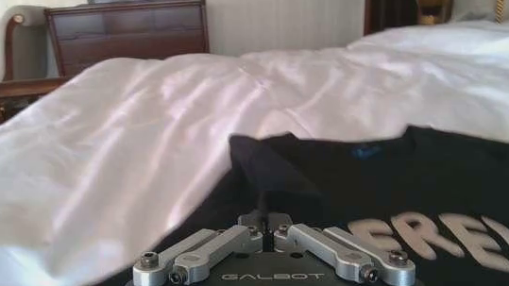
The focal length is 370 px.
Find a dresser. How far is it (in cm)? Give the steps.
Location: (159, 28)
Edge pixels: (53, 43), (207, 27)
Size in the image = √((207 - 53)² + (43 - 27)²) = 155 px
Actual size ≈ 114.0 cm
Depth = focal length · actual size / size in the image = 370 · 114.0 / 155 = 272.1 cm
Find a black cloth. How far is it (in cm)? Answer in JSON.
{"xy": [463, 192], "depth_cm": 34.3}
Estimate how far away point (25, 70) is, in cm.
266.6
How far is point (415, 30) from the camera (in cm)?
134.5
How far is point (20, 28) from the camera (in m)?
2.456
